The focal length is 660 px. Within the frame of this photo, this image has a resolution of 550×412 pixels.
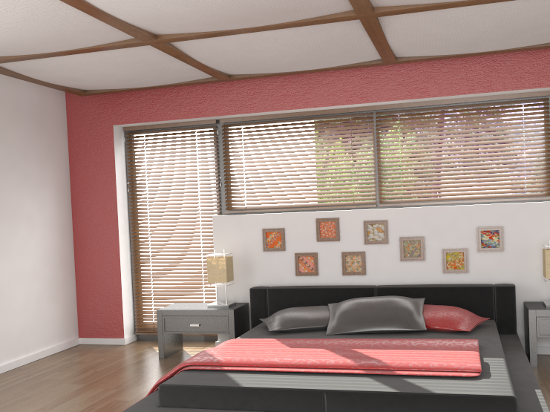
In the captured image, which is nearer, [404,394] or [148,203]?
[404,394]

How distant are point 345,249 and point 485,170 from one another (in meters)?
1.35

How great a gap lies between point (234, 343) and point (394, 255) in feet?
5.63

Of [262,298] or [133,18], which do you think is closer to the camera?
[133,18]

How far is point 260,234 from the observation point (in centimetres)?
579

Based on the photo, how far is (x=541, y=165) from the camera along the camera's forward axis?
17.7 feet

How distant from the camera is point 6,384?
4920 millimetres

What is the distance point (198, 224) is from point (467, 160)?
2514 mm

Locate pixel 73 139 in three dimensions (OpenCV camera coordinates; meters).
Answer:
(-1.95, -0.64, 6.41)

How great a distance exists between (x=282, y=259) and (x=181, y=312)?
38.6 inches

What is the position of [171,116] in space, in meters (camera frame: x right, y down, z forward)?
(-0.95, -0.82, 6.12)

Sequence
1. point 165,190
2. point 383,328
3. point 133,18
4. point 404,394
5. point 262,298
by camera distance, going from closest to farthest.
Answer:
point 404,394
point 133,18
point 383,328
point 262,298
point 165,190

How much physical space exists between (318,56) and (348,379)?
7.90ft

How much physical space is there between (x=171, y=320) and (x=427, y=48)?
2.99 metres

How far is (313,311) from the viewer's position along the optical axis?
502 cm

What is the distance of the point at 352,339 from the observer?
14.2ft

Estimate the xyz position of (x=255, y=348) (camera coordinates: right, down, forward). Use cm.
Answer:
(-12, 90, 414)

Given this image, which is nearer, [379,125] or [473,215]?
[473,215]

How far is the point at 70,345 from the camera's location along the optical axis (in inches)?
245

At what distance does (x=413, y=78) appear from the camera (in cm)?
552

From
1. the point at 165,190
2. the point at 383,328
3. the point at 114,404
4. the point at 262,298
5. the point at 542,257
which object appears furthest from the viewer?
the point at 165,190

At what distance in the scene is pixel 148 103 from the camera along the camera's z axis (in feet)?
20.3

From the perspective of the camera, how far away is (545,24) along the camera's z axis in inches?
168
